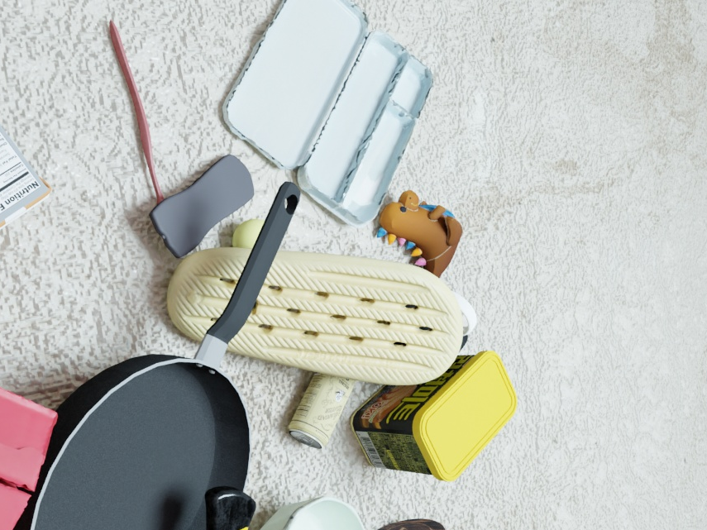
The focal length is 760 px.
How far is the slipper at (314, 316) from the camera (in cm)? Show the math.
Opposite edges: (167, 286), (463, 336)
Real span parallel to the image plane ≈ 26.3 cm
Span in pixels = √((463 − 167)² + (336 − 286)²) = 300 px
Distance = focal length × real span ÷ span in pixels = 760 × 26.3 ÷ 300 = 66.6 cm
